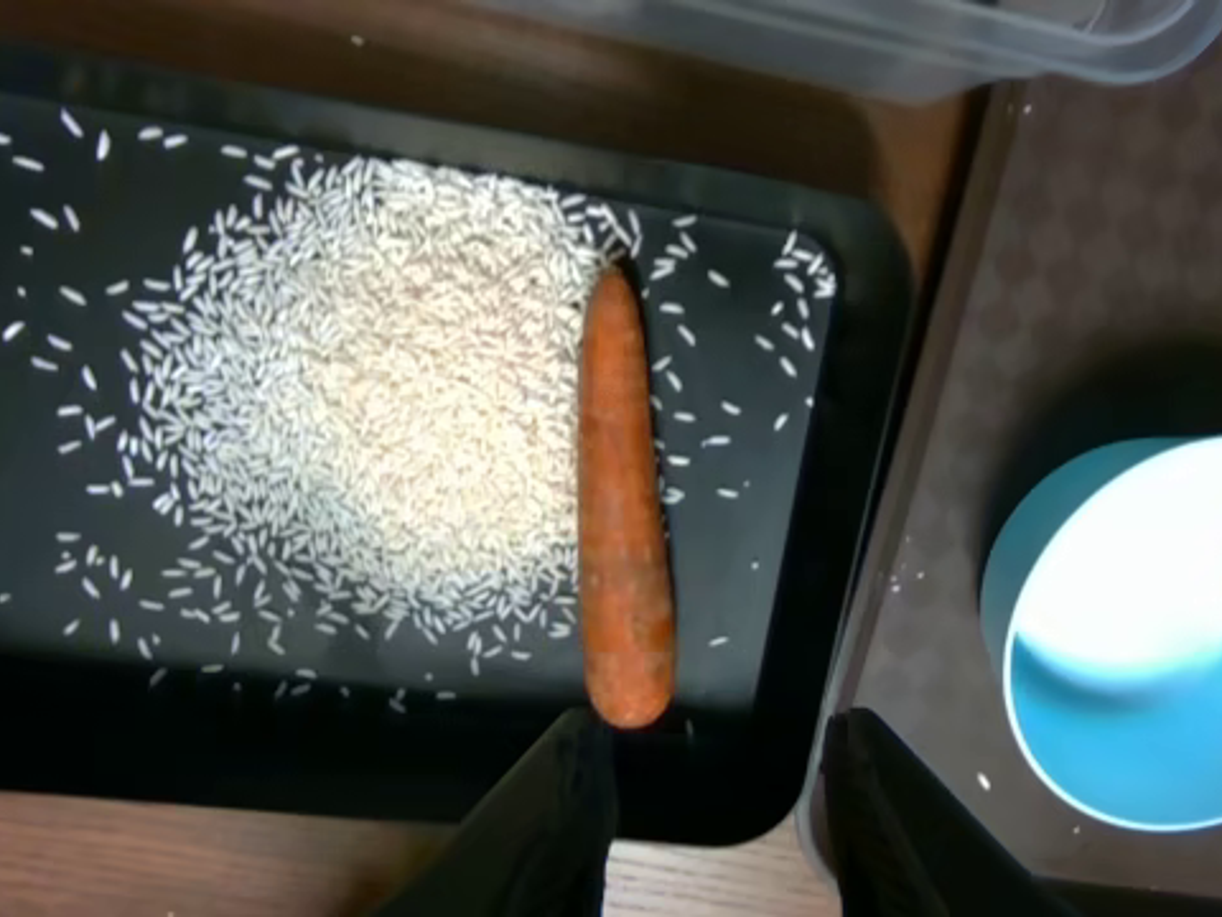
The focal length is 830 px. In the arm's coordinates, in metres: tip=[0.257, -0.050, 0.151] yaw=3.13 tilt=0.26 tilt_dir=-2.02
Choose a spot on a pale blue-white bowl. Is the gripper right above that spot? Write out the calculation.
Pale blue-white bowl: pixel (1195, 576)
Where the gripper would land: (653, 469)
Error right in the image: about 0.178 m
Error up in the image: about -0.041 m
Image right, in the arm's axes = (cos(yaw), sin(yaw)) = (cos(3.13), sin(3.13)) = (-1.000, 0.012)
Image up, in the arm's axes = (-sin(yaw), cos(yaw)) = (-0.012, -1.000)
Move = error right * image right + error up * image up = 0.178 * (-1.000, 0.012) + (-0.041) * (-0.012, -1.000) = (-0.178, 0.043) m
New position = tip + move = (0.257, -0.050) + (-0.178, 0.043) = (0.079, -0.007) m
Distance to move = sqrt((-0.178)^2 + 0.043^2) = 0.183 m
Lined up (within 0.02 m)? 0.183 >= 0.02, so no
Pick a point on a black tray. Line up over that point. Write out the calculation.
Black tray: pixel (24, 714)
Where the gripper would land: (653, 469)
Error right in the image: about -0.187 m
Error up in the image: about -0.077 m
Image right, in the arm's axes = (cos(yaw), sin(yaw)) = (cos(3.13), sin(3.13)) = (-1.000, 0.012)
Image up, in the arm's axes = (-sin(yaw), cos(yaw)) = (-0.012, -1.000)
Move = error right * image right + error up * image up = -0.187 * (-1.000, 0.012) + (-0.077) * (-0.012, -1.000) = (0.188, 0.075) m
New position = tip + move = (0.257, -0.050) + (0.188, 0.075) = (0.445, 0.025) m
Distance to move = sqrt(0.188^2 + 0.075^2) = 0.202 m
Lined up to begin with (within 0.02 m)? 0.202 >= 0.02, so no
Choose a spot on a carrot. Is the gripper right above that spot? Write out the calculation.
Carrot: pixel (630, 622)
Where the gripper would land: (653, 469)
Error right in the image: about -0.008 m
Error up in the image: about -0.043 m
Image right, in the arm's axes = (cos(yaw), sin(yaw)) = (cos(3.13), sin(3.13)) = (-1.000, 0.012)
Image up, in the arm's axes = (-sin(yaw), cos(yaw)) = (-0.012, -1.000)
Move = error right * image right + error up * image up = -0.008 * (-1.000, 0.012) + (-0.043) * (-0.012, -1.000) = (0.009, 0.043) m
New position = tip + move = (0.257, -0.050) + (0.009, 0.043) = (0.266, -0.007) m
Distance to move = sqrt(0.009^2 + 0.043^2) = 0.044 m
Lined up (within 0.02 m)? 0.044 >= 0.02, so no
